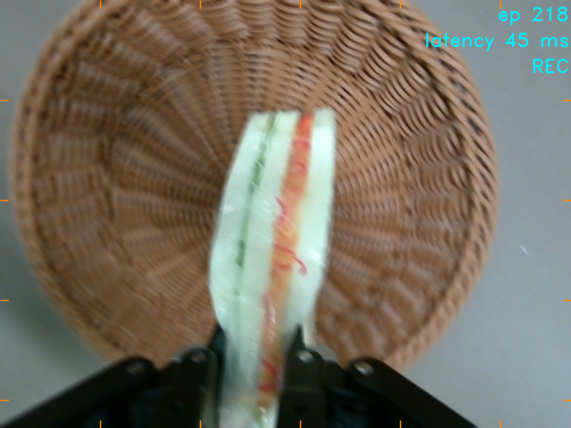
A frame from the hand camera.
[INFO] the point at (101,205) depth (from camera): 25.0 cm
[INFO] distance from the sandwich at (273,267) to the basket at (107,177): 17.0 cm
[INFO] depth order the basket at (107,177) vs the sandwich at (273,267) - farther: the basket
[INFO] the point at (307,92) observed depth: 22.5 cm
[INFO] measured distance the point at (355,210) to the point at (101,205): 18.4 cm
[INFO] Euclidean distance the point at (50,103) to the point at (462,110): 23.0 cm
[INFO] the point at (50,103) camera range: 19.6 cm
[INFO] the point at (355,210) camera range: 24.7 cm
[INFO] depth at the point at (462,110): 18.6 cm
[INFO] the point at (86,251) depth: 24.3 cm
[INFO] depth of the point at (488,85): 23.5 cm
